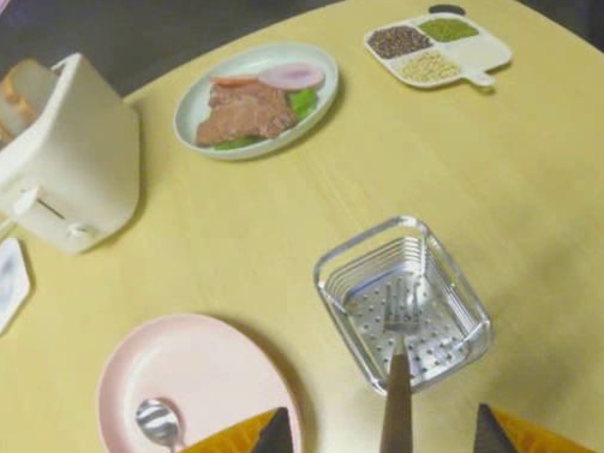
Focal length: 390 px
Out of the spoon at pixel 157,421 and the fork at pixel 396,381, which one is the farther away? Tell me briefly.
The more distant is the spoon.
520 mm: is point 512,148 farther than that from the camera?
Nope.
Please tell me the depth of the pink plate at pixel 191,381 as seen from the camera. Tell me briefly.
310 mm, roughly.
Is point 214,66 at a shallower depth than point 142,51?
Yep.
